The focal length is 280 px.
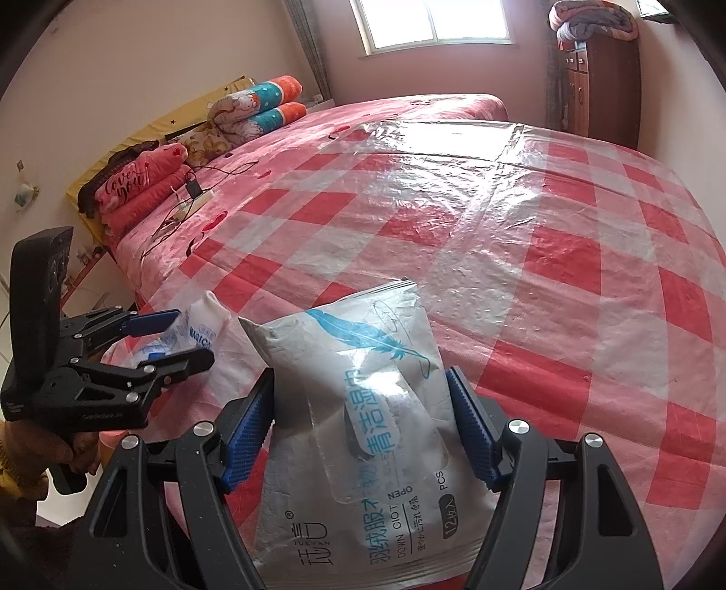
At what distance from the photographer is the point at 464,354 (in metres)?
0.131

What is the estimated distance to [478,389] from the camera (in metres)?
0.118

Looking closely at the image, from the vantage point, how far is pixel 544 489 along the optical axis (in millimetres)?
44

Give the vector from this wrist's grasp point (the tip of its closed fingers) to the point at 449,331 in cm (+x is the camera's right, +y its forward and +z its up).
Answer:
(4.3, 1.3, 2.0)

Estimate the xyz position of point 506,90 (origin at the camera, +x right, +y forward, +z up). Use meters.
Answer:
(1.195, 1.648, 1.779)

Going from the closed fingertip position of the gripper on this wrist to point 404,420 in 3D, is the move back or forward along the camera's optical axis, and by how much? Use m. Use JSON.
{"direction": "back", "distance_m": 0.046}

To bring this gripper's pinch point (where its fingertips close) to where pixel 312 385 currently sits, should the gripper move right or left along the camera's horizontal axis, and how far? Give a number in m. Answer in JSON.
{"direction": "left", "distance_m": 0.019}

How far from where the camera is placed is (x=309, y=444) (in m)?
0.081

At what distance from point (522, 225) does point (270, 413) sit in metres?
0.203

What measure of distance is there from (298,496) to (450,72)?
2.790 m

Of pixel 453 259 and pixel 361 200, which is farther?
pixel 361 200

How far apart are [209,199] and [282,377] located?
0.985 metres

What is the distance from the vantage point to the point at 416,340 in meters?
0.112

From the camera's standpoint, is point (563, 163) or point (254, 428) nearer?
point (254, 428)

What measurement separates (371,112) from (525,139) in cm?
107.1

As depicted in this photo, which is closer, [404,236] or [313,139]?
[404,236]

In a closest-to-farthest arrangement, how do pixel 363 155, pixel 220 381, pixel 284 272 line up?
pixel 220 381
pixel 284 272
pixel 363 155

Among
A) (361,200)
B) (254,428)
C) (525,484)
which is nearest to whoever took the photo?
(525,484)

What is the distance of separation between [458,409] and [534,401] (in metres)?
0.046

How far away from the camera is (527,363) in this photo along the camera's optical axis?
0.118 metres

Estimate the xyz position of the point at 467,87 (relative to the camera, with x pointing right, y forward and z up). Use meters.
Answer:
(0.898, 1.810, 1.869)

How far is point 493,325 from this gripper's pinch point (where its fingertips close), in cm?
7.1

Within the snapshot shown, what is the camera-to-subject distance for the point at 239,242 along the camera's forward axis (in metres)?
0.274

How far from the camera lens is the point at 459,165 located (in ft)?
0.872

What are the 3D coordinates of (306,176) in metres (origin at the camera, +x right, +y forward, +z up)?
(-0.081, 0.348, 0.168)

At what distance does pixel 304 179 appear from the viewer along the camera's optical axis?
342mm

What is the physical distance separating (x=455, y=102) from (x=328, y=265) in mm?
1250
